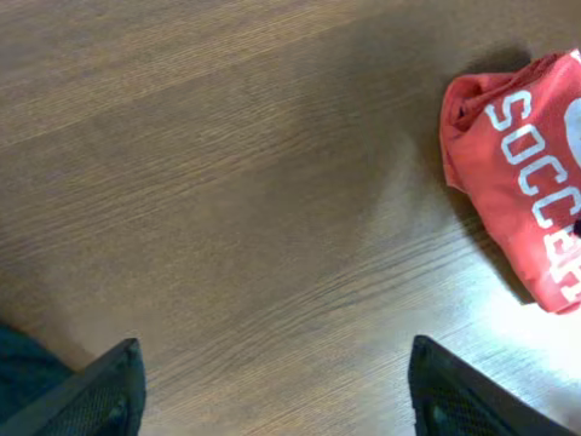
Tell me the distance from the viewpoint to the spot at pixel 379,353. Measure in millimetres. It's 399 mm away.
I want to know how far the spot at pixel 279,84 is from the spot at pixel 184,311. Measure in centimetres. Around 24.1 cm, point to point.
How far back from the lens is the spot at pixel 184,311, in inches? Approximately 14.5 in.
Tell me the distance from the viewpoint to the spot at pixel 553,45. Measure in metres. About 0.452 m.
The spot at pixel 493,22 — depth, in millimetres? Roughly 440 mm.
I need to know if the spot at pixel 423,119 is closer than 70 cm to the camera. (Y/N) Y.
